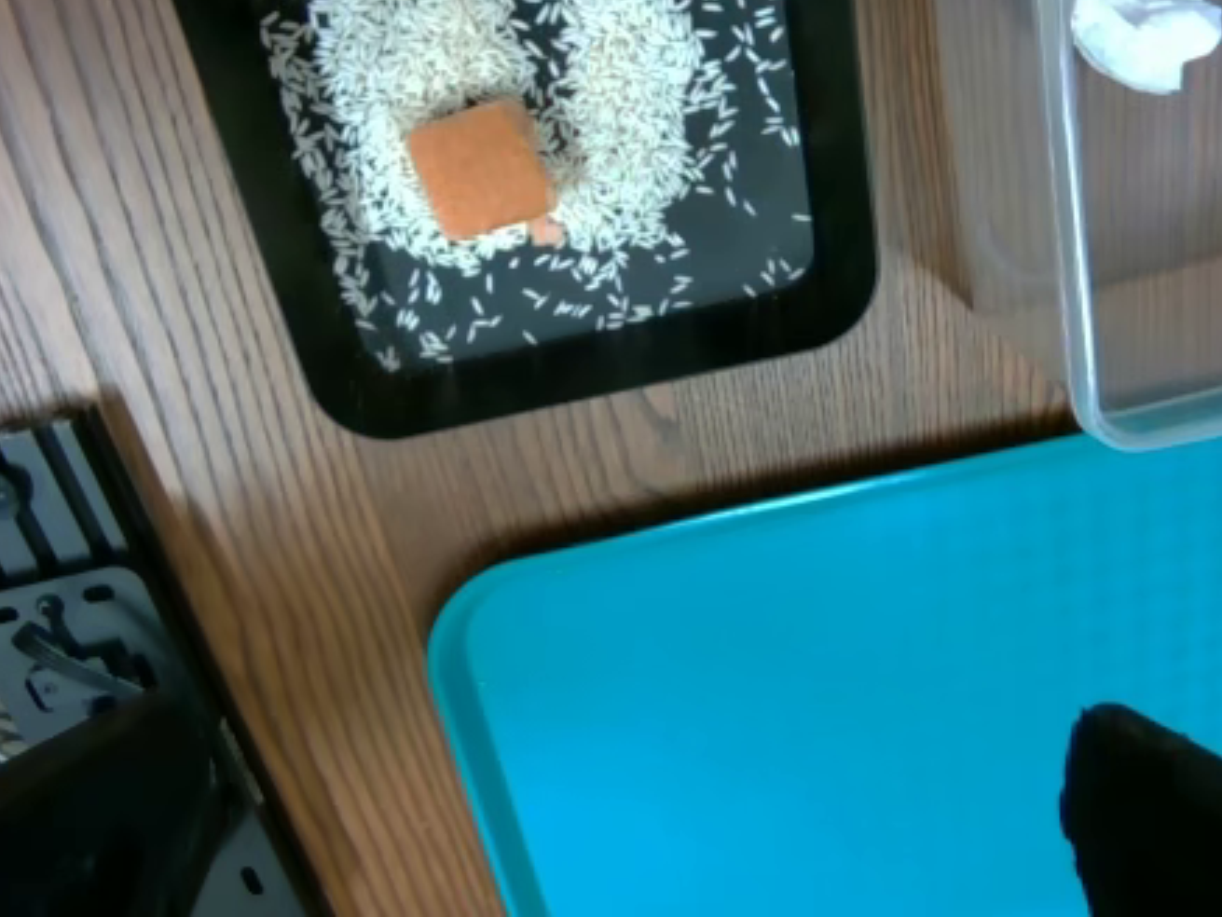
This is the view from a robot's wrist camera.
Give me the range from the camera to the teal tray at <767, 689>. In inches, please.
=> Approximately 15.5 in.
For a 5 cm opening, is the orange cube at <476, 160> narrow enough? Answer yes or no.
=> Yes.
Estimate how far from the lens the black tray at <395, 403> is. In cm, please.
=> Approximately 32.3 cm.
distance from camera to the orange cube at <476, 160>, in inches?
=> Approximately 11.0 in.
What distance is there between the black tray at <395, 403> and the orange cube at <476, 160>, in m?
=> Approximately 0.094 m.
